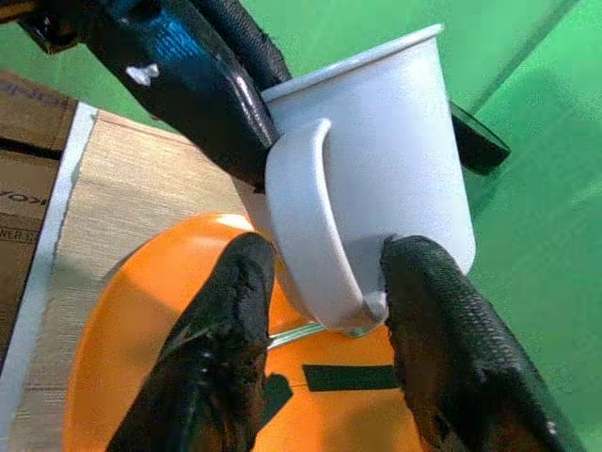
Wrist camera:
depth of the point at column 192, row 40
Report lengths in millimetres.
81 mm.
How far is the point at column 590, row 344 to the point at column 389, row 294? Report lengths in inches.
10.3 in.
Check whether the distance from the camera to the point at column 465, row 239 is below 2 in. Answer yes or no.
No.
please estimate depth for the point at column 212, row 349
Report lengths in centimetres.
5.9 cm.
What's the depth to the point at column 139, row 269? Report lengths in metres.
0.202 m.
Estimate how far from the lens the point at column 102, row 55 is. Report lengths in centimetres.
8.9 cm.
